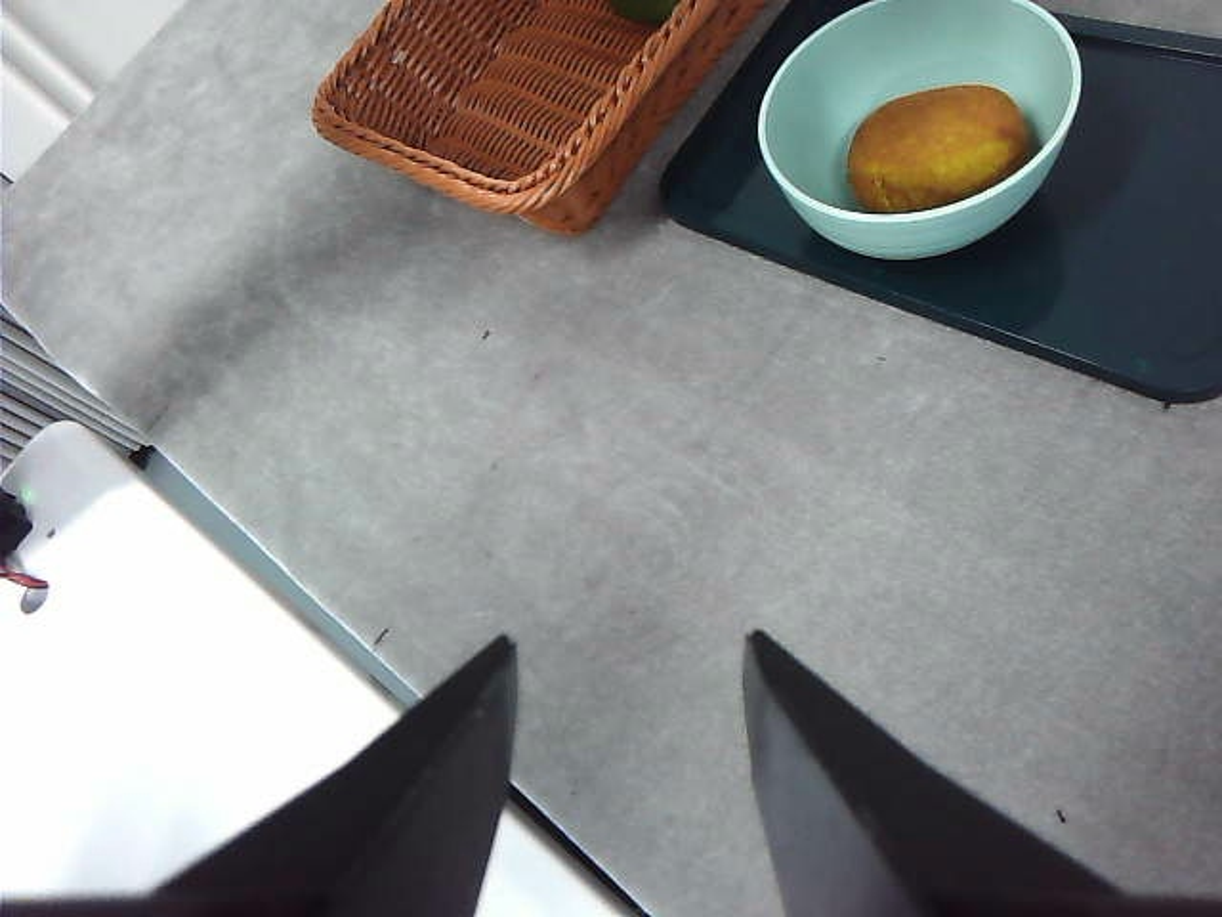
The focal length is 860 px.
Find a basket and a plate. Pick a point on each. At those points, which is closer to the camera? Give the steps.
Basket: pixel (518, 94), depth ≈ 50.2 cm
Plate: pixel (1127, 285), depth ≈ 33.5 cm
Depths: 33.5 < 50.2
Closer to the camera: plate
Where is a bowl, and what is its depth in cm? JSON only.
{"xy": [821, 136], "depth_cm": 38.9}
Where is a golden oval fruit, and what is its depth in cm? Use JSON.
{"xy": [944, 148], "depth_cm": 33.8}
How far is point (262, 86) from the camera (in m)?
0.619
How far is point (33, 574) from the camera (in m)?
0.482
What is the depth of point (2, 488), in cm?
52.1
